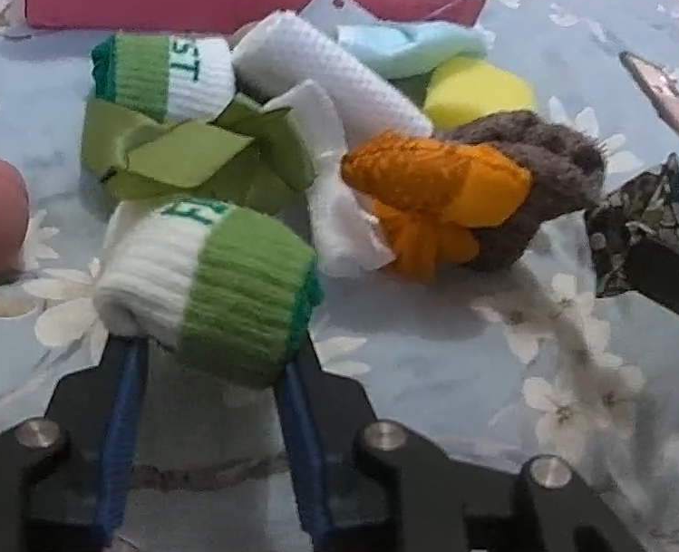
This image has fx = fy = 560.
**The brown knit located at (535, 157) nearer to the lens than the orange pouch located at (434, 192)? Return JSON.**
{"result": false}

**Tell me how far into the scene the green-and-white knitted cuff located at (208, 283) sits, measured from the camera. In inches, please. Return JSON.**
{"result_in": 4.0}

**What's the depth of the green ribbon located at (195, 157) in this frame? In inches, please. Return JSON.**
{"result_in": 6.6}

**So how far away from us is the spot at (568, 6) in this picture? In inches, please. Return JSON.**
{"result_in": 22.2}

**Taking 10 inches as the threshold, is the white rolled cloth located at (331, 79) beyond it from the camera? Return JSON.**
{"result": false}

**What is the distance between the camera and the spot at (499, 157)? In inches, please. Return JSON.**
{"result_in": 6.7}

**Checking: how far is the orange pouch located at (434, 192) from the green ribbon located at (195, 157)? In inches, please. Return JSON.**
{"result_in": 3.0}

